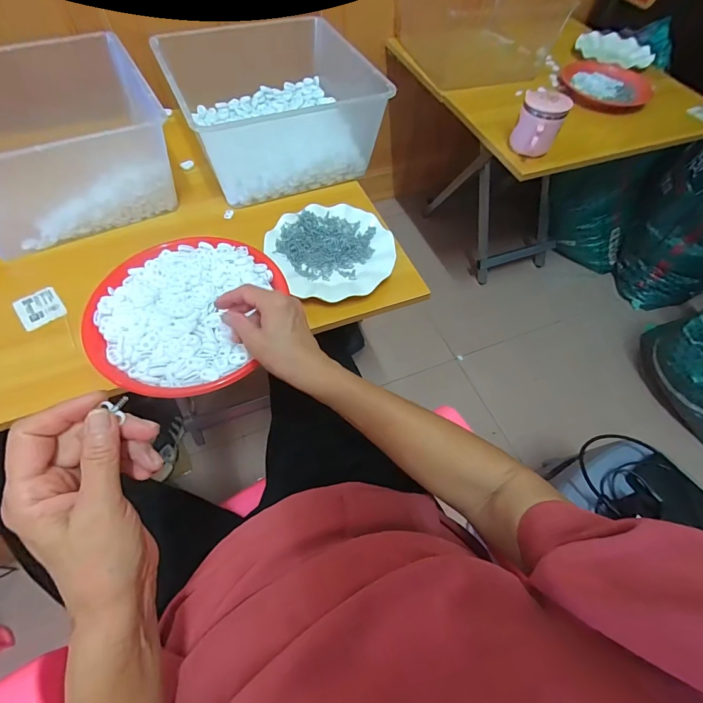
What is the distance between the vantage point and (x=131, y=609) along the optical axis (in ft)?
0.738

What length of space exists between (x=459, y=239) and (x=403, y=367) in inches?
19.00

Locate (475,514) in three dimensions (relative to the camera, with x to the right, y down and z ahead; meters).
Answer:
(0.112, 0.147, 0.350)

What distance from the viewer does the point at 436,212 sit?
1.249 metres

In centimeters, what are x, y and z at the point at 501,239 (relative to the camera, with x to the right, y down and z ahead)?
(43.1, -32.3, 111.5)

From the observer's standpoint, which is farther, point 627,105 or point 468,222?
point 468,222

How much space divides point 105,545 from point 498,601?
0.734 ft

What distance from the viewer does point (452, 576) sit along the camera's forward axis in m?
0.249

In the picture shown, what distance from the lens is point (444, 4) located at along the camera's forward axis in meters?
0.952

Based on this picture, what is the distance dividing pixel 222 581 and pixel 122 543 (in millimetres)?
142

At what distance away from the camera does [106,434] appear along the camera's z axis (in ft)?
0.763

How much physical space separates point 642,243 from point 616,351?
34.2cm

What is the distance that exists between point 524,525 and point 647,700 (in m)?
0.126

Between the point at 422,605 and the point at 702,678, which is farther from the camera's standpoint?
the point at 422,605

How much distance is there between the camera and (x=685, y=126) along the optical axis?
89.7 centimetres

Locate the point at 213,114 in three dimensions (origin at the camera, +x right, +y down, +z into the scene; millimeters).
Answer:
(-242, -415, 679)

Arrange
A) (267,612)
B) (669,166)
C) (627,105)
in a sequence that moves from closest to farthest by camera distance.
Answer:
(267,612) < (627,105) < (669,166)

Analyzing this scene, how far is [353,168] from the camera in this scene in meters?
0.630

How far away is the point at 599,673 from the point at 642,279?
1242mm

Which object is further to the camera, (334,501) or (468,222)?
(468,222)

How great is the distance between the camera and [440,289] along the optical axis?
3.966ft

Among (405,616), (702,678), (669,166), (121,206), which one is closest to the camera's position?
(702,678)

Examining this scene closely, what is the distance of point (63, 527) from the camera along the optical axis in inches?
8.24
